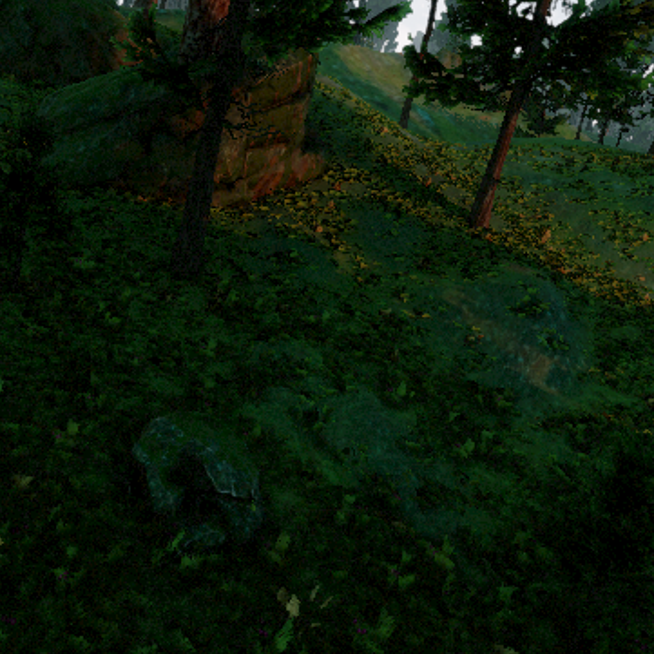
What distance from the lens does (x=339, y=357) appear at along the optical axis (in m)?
13.3

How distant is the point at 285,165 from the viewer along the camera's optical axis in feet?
69.0

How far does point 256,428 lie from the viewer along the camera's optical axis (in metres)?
10.3

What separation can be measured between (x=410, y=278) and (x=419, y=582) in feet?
33.0

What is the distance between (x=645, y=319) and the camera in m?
18.8

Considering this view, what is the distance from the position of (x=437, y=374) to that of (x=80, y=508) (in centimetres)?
941

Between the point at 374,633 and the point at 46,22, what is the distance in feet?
84.3

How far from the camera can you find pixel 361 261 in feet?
60.0

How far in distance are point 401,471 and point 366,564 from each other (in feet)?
9.08

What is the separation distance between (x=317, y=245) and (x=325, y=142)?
34.8 ft

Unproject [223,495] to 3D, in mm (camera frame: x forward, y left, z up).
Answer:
(7886, 1402, -2188)

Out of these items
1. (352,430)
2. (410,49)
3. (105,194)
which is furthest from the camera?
(410,49)

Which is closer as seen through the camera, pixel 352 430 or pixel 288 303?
pixel 352 430

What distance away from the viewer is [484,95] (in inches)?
821

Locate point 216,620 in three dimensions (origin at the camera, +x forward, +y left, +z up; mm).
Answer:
(6833, 1276, -3250)

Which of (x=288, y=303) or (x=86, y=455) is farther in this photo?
(x=288, y=303)

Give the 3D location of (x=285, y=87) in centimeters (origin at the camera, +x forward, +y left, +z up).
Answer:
(1930, 148, 836)

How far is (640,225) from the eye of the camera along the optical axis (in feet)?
89.5

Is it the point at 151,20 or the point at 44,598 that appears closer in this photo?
the point at 44,598

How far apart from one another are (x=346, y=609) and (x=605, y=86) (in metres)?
16.7

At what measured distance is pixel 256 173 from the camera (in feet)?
65.5

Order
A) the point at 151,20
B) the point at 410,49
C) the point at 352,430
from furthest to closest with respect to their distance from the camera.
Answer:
the point at 410,49, the point at 151,20, the point at 352,430

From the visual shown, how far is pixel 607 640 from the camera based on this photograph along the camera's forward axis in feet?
28.6
